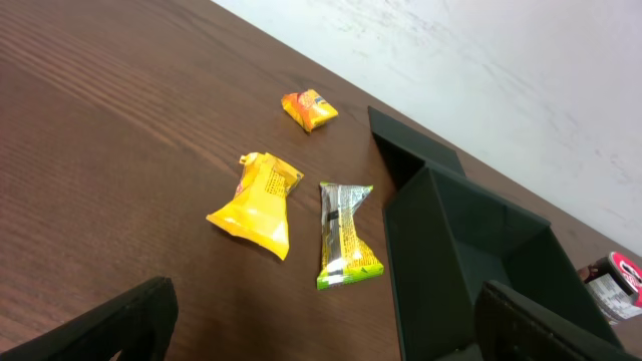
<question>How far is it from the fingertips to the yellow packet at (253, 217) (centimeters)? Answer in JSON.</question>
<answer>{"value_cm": 16.3}</answer>
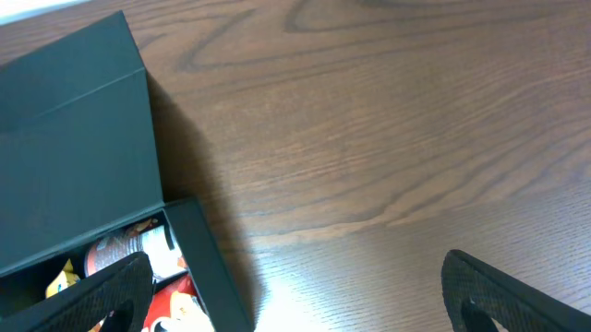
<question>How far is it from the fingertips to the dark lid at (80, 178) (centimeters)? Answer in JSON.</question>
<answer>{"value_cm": 31.9}</answer>
